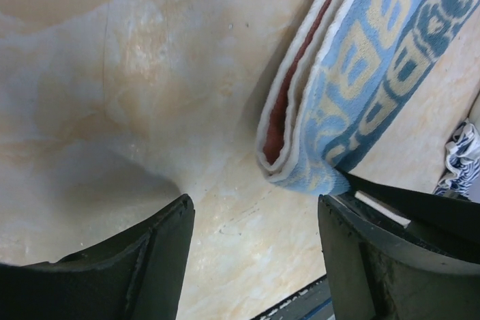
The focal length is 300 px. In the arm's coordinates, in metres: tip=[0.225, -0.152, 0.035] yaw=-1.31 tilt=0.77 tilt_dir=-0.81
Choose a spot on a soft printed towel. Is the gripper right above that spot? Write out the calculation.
Soft printed towel: pixel (369, 44)
Going straight down, the gripper lands at: (223, 178)
Error right in the picture: about 0.093 m
Error up in the picture: about 0.066 m
Picture right, in the arm's axes = (cos(yaw), sin(yaw)) = (cos(-1.31), sin(-1.31)) = (0.258, -0.966)
Picture up, in the arm's axes = (-sin(yaw), cos(yaw)) = (0.966, 0.258)
Move = error right * picture right + error up * picture up = 0.093 * (0.258, -0.966) + 0.066 * (0.966, 0.258) = (0.088, -0.073) m
New position = tip + move = (0.225, -0.152) + (0.088, -0.073) = (0.313, -0.225) m
Distance to move = sqrt(0.088^2 + (-0.073)^2) = 0.114 m
Lined up (within 0.02 m)? 0.114 >= 0.02, so no
